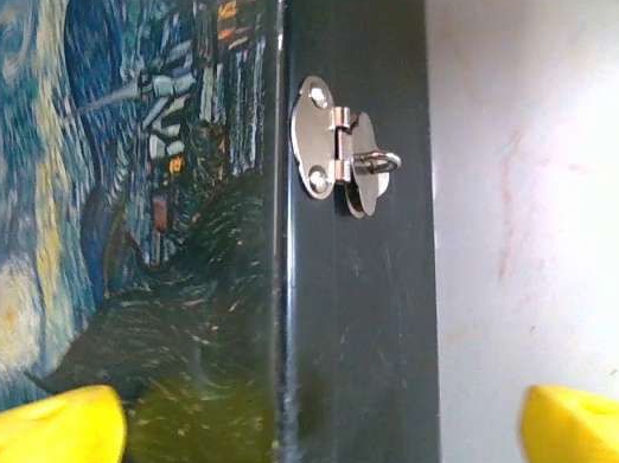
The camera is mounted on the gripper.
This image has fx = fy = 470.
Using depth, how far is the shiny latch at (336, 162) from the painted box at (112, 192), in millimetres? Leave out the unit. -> 49
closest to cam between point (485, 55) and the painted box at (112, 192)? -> painted box at (112, 192)
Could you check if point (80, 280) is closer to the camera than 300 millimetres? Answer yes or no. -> yes
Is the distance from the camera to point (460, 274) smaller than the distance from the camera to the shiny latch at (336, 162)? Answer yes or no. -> no
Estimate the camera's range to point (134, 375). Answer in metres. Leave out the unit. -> 0.091
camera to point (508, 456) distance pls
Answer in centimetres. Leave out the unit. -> 13.1
